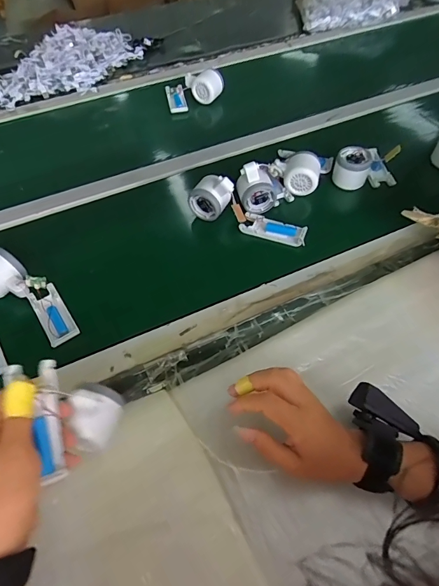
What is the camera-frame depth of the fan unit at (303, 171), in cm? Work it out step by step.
Edges: (301, 151), (301, 196)
Physical size across the view ≈ 7.9 cm
Size in the image = 196 - 151 = 45 px
Focal length ≈ 370 px
Depth = focal length × physical size / size in the image = 370 × 7.9 / 45 = 65.0 cm
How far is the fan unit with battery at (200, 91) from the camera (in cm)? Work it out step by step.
Edges: (167, 99), (224, 81)
Physical size across the view ≈ 13.5 cm
Size in the image = √((224 - 167)² + (99 - 81)²) = 60 px
Depth = focal length × physical size / size in the image = 370 × 13.5 / 60 = 83.2 cm
